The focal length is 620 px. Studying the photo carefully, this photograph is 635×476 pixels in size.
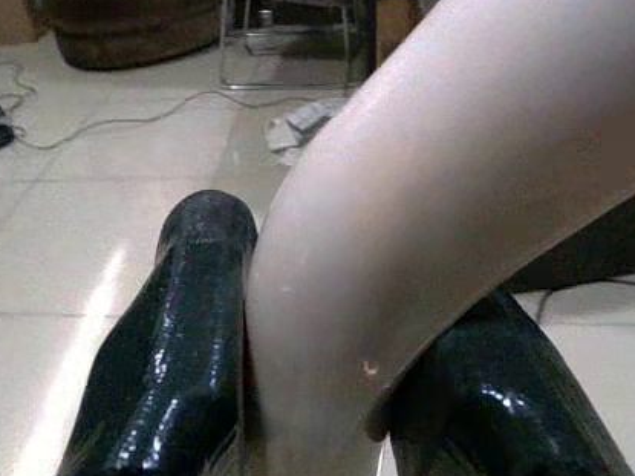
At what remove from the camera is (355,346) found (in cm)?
6.5

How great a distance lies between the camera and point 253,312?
0.235ft

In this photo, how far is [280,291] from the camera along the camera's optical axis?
6.7cm

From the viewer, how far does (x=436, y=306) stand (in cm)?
6.3

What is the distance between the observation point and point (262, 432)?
7.6cm

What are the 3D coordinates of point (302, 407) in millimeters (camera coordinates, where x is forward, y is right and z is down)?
(70, -2, 19)

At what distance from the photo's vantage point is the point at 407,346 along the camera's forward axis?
6.7 centimetres

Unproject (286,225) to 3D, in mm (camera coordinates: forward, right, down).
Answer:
(69, -3, -1)

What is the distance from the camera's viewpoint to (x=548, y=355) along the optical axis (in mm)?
68

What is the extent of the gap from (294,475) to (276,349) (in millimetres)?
19

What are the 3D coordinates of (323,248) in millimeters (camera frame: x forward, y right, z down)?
(63, 1, 1)

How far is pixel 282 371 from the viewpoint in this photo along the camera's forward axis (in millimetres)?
69

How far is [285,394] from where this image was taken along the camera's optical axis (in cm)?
7.0
